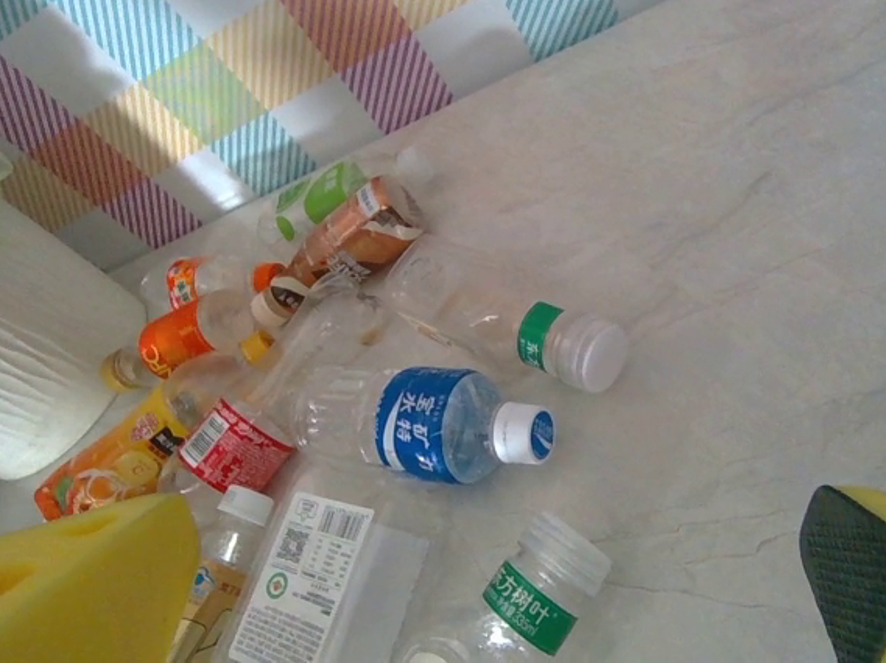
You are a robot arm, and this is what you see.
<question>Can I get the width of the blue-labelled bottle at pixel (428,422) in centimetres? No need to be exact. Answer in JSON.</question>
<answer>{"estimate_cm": 6}</answer>
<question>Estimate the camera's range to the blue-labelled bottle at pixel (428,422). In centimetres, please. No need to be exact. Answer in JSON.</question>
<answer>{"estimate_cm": 32}</answer>
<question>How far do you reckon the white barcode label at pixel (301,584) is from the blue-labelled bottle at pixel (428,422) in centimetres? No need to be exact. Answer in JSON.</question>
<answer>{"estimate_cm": 10}</answer>
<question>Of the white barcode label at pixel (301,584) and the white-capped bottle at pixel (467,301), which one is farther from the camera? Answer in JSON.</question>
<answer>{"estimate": "white-capped bottle"}</answer>
